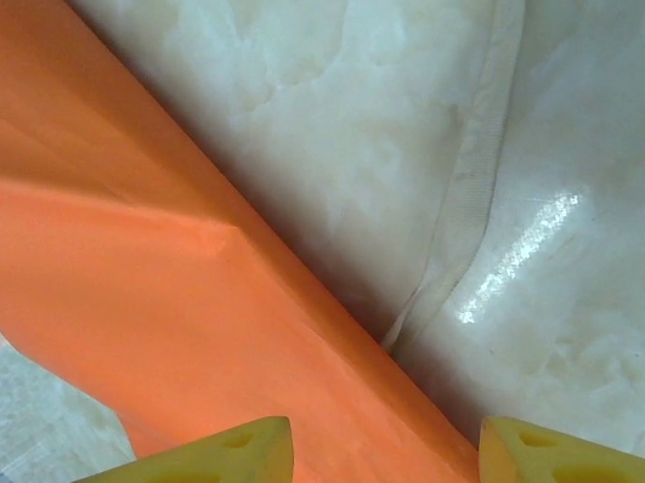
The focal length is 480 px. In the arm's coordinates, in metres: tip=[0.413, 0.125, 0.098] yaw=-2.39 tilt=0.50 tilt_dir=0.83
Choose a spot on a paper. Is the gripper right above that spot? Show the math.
Paper: pixel (140, 267)
Where the gripper would land: (509, 256)
Gap right in the image ≈ -0.122 m
Gap up in the image ≈ -0.010 m
Image right, in the arm's axes = (cos(yaw), sin(yaw)) = (cos(-2.39), sin(-2.39)) = (-0.731, -0.683)
Image up, in the arm's axes = (-sin(yaw), cos(yaw)) = (0.683, -0.731)
Move = gap right × image right + gap up × image up = -0.122 × (-0.731, -0.683) + (-0.010) × (0.683, -0.731) = (0.082, 0.091) m
Target = tip + move = (0.413, 0.125) + (0.082, 0.091) = (0.495, 0.216) m
Distance to move = √(0.082² + 0.091²) = 0.122 m
Lined up (within 0.02 m)? 0.122 ≥ 0.02, so no
